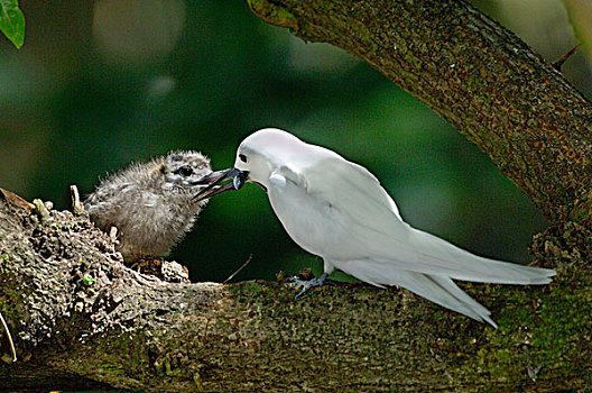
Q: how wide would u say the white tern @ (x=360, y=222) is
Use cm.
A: around 10.1 centimeters
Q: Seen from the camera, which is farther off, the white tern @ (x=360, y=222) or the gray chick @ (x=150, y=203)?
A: the gray chick
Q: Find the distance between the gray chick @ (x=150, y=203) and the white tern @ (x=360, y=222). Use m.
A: around 0.283 meters
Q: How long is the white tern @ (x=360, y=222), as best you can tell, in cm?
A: around 24.7 centimeters
